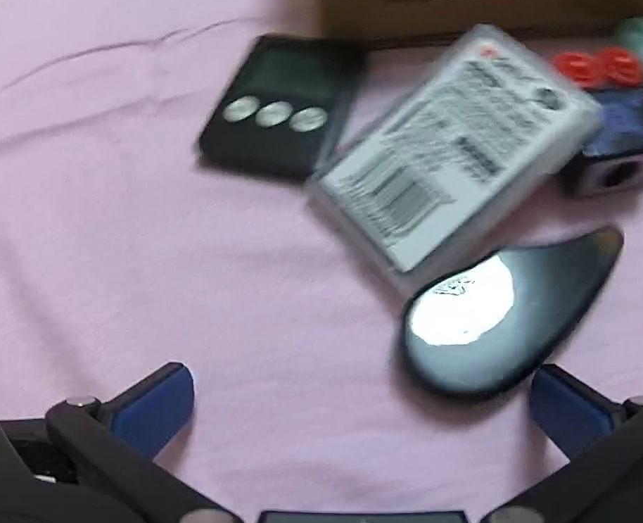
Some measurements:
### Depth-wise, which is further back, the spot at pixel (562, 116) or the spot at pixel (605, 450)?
The spot at pixel (562, 116).

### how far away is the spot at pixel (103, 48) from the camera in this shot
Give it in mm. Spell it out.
Two hundred forty-one millimetres.

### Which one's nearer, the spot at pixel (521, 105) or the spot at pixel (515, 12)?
The spot at pixel (521, 105).

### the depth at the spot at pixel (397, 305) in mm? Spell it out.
One hundred sixty-six millimetres.

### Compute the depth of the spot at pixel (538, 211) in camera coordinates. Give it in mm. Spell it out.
One hundred seventy-five millimetres.

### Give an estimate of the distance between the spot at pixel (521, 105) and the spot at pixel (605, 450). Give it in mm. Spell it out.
One hundred seventeen millimetres.

